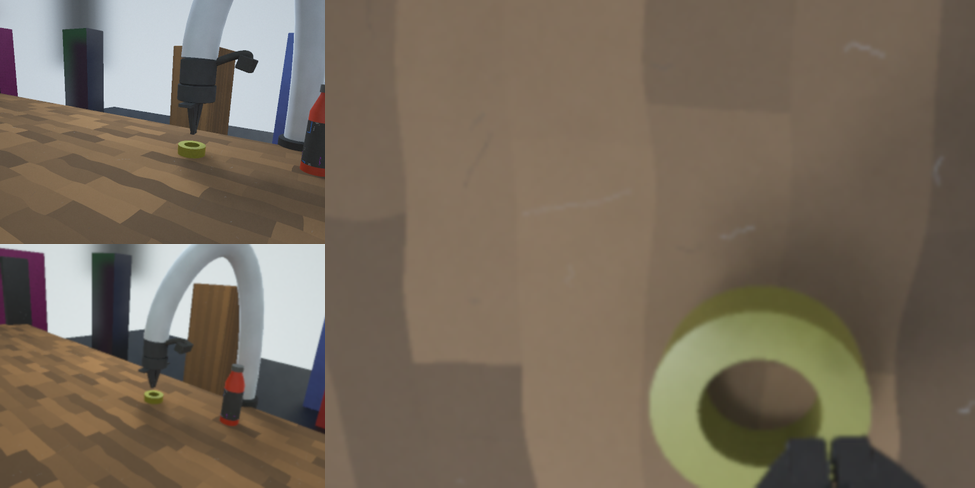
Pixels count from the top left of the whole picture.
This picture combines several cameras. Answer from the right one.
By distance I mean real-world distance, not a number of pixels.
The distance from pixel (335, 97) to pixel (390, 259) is 2.0 inches.
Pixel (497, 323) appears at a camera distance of 7.7 inches.
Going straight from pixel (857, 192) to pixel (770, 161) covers 0.9 inches.
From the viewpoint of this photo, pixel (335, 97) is 7.3 inches away.
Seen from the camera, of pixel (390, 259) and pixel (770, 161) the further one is pixel (390, 259).
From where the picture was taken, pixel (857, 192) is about 6.5 inches away.
